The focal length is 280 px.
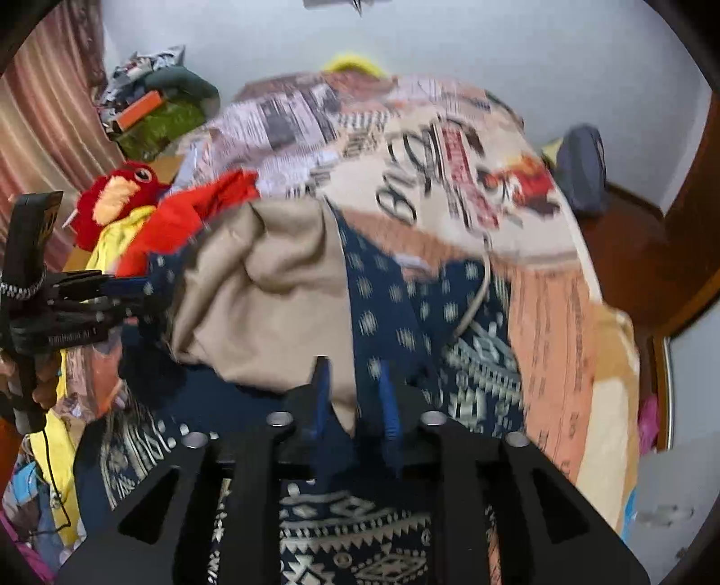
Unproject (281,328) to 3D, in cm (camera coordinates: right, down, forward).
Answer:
(-5.0, 2.2, 19.4)

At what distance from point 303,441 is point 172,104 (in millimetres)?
1823

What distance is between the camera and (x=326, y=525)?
0.437 ft

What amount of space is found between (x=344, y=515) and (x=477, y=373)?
15.2 cm

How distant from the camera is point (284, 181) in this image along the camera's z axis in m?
0.420

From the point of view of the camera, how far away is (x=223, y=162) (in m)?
0.507

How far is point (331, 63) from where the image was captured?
1.005 meters

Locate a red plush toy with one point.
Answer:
(116,198)

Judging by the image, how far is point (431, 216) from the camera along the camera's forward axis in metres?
0.314

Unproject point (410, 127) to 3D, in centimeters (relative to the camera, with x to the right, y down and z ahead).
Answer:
(10.8, -31.1, 43.2)

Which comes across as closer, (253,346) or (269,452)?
(269,452)

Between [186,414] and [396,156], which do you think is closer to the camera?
[186,414]

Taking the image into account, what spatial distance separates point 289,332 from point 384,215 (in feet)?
0.620

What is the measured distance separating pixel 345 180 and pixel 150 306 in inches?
11.26

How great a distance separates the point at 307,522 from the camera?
0.440 ft

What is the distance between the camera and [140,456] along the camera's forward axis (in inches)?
5.98

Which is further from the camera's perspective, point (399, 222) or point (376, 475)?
point (399, 222)

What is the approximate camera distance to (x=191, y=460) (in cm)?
5.4
